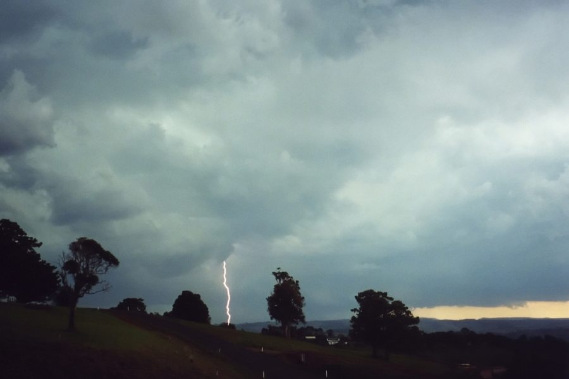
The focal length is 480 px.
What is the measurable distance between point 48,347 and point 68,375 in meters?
6.32

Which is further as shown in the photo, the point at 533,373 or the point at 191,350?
the point at 191,350

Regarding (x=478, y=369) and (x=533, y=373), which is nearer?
(x=533, y=373)

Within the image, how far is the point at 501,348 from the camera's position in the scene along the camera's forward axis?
193 ft

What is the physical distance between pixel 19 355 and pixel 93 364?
5.31 meters

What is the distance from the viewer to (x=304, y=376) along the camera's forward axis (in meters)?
52.0

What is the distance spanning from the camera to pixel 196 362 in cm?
4838

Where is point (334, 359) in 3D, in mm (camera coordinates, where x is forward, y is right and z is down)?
(67312, 6921, 23673)

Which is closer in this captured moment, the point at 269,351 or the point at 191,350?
the point at 191,350

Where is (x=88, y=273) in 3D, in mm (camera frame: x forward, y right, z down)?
(57219, -23271, 9930)

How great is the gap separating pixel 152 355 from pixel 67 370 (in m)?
12.5

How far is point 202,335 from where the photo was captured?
7825 cm

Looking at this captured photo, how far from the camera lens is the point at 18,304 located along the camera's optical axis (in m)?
74.2

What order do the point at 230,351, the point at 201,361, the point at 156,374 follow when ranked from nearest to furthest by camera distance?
the point at 156,374
the point at 201,361
the point at 230,351

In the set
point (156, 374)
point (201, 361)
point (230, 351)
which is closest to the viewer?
point (156, 374)

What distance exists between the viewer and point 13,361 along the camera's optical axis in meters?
32.9

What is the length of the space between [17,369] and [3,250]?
161 feet

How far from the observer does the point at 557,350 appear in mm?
43750

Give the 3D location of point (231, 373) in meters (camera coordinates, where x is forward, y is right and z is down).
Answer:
(47.31, -5.17, 18.06)

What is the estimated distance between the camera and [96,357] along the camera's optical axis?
39.3 meters

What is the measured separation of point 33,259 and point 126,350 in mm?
43794

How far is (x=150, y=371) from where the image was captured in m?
39.6

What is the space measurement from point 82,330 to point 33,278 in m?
28.1
